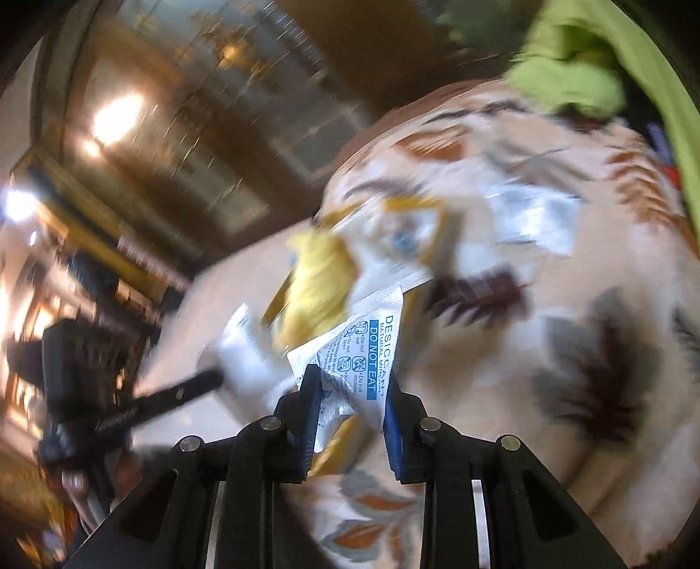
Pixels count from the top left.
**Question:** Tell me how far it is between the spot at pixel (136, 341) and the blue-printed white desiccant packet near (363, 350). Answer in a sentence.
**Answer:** The straight-line distance between the spot at pixel (136, 341) and the blue-printed white desiccant packet near (363, 350) is 345.8 cm.

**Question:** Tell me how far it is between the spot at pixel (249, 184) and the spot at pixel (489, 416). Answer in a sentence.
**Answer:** The straight-line distance between the spot at pixel (249, 184) and the spot at pixel (489, 416) is 151.4 cm.

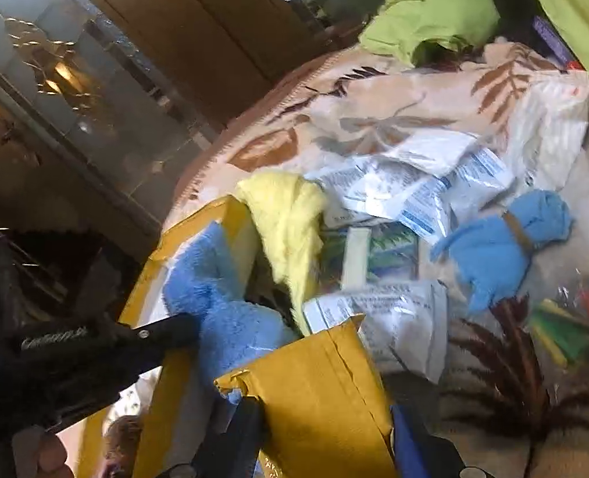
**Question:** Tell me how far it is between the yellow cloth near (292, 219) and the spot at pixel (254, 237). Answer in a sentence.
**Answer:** The straight-line distance between the yellow cloth near (292, 219) and the spot at pixel (254, 237) is 4.8 cm.

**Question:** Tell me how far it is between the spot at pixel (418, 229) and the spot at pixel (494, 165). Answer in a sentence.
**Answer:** The straight-line distance between the spot at pixel (418, 229) and the spot at pixel (494, 165) is 6.9 cm.

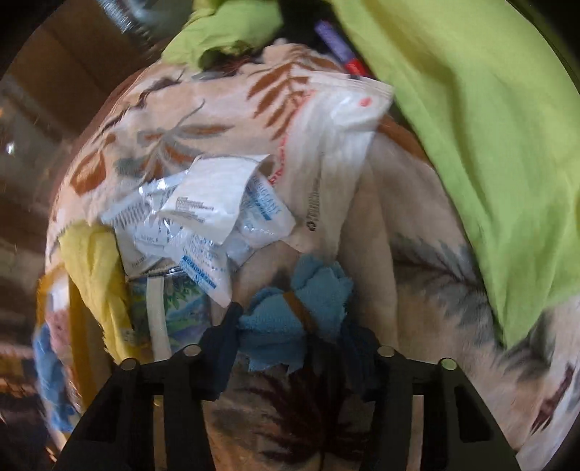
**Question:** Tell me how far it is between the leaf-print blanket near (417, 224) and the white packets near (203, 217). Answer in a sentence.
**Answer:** The straight-line distance between the leaf-print blanket near (417, 224) and the white packets near (203, 217) is 13.5 cm.

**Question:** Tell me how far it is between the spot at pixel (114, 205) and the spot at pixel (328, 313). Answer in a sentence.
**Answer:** The straight-line distance between the spot at pixel (114, 205) and the spot at pixel (328, 313) is 21.6 cm.

